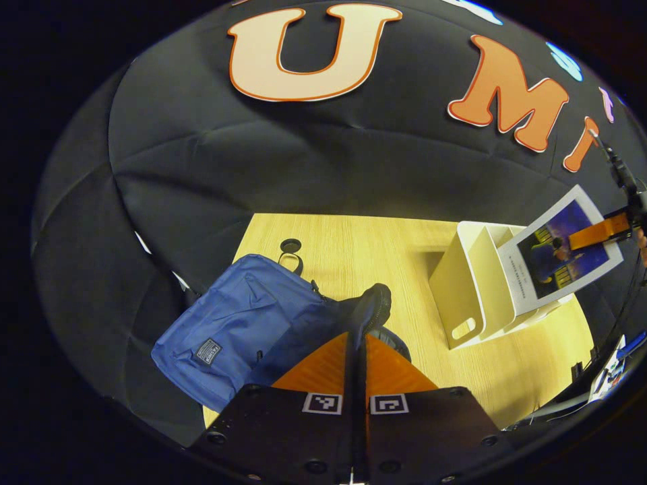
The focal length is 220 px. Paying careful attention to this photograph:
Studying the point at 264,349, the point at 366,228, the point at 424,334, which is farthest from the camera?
the point at 366,228

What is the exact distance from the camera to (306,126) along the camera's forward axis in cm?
39.8

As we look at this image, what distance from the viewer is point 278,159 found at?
478 mm

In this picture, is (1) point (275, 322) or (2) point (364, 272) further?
(2) point (364, 272)

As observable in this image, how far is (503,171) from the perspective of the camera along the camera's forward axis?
411mm

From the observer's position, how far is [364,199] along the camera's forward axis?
58.1 cm

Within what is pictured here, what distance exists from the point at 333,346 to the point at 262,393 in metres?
0.06

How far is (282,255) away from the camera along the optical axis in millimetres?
555

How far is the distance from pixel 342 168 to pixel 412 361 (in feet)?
1.69

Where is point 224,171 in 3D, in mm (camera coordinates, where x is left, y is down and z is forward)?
(253, -201, 478)

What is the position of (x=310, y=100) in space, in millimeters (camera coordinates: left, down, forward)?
(37, -317, 337)

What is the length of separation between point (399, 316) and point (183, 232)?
2.154ft

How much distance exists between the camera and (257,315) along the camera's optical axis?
32.5 centimetres

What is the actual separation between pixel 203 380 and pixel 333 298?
33.5 cm

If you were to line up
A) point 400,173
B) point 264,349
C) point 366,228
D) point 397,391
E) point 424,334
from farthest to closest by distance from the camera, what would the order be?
point 366,228 → point 400,173 → point 424,334 → point 264,349 → point 397,391

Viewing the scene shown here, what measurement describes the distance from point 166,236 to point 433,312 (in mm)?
785

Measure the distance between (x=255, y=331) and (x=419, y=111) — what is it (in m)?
0.55

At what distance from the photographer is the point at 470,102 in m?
0.27

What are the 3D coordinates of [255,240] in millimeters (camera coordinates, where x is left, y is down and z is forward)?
(196, -6, 594)

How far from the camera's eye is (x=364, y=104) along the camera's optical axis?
33.8cm

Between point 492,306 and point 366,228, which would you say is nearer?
point 492,306

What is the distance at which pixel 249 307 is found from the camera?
0.33 metres

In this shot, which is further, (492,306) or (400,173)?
(400,173)
